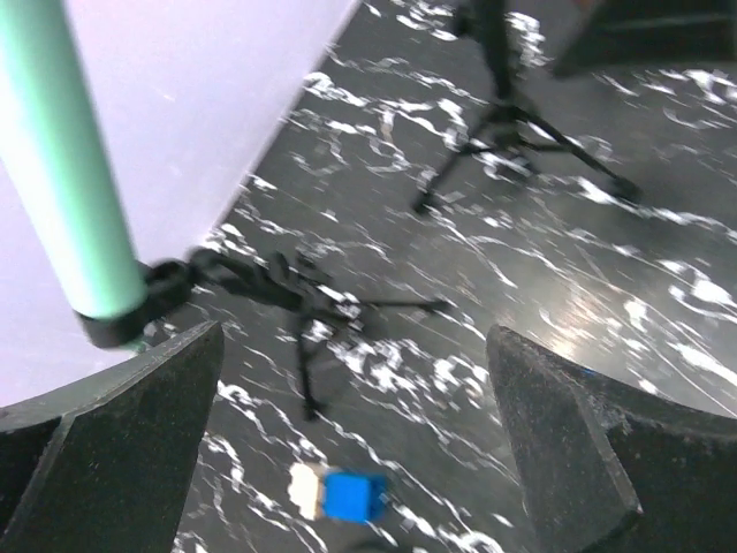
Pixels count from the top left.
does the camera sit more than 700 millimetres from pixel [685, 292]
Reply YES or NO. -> NO
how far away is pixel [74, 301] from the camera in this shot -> 20.5 centimetres
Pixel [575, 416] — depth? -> 9.0 centimetres
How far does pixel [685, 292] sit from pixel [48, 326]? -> 55.7 centimetres
